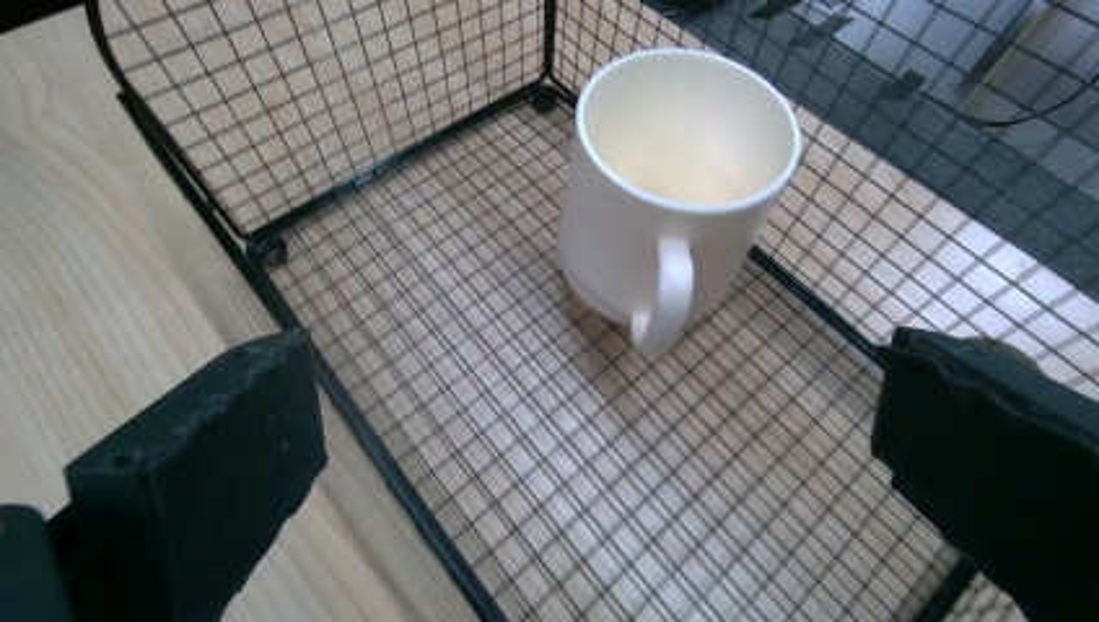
Does the white mug measure less than 3 centimeters in width? True or false?
false
With the white mug as the fixed target, is the basket at [623, 485] moved down or up in the image?
up
To get to the mug handle, does the basket at [623, 485] need to travel up or down in the frame?
up
